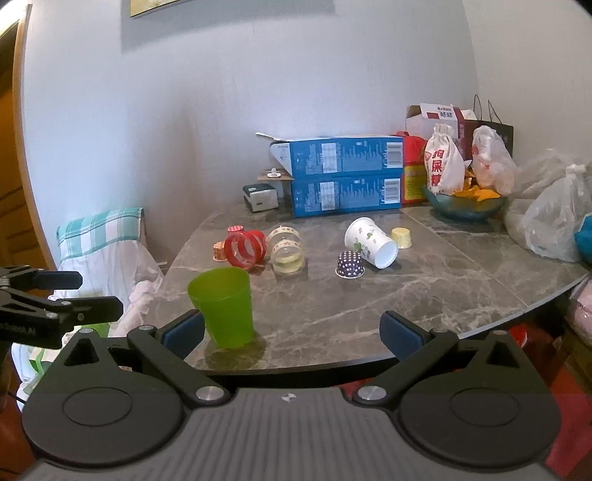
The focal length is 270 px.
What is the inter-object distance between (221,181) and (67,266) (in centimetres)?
73.7

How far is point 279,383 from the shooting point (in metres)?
0.276

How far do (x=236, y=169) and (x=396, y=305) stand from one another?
733 millimetres

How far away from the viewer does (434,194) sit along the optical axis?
588mm

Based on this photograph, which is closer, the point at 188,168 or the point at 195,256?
the point at 195,256

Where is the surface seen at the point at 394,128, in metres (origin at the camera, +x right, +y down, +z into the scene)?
(0.373, -0.425, 0.889)

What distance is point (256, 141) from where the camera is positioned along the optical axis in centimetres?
87.8

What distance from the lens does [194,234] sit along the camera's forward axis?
70.8cm

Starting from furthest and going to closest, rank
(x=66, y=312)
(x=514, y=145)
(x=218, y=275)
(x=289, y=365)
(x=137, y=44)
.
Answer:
(x=514, y=145) > (x=137, y=44) > (x=218, y=275) > (x=289, y=365) > (x=66, y=312)

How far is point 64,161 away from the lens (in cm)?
80.8

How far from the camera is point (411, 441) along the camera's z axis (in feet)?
0.128

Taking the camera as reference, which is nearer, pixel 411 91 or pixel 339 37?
pixel 339 37

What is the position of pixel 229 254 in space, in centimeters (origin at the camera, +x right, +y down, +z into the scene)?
(-11.3, 1.5, 49.3)

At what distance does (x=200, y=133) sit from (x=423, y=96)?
82.2 cm

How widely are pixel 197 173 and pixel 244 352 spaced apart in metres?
0.758

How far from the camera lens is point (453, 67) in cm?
78.7

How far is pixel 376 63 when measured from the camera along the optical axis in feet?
2.589

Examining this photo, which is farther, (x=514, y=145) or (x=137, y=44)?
(x=514, y=145)

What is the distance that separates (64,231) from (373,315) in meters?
1.172

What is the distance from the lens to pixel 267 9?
0.685m

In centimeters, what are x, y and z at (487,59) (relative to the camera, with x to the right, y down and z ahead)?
(77.0, -73.5, 68.8)

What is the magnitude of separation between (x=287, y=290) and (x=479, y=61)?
1166mm

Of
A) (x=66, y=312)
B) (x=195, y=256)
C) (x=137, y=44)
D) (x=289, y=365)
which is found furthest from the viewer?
(x=137, y=44)
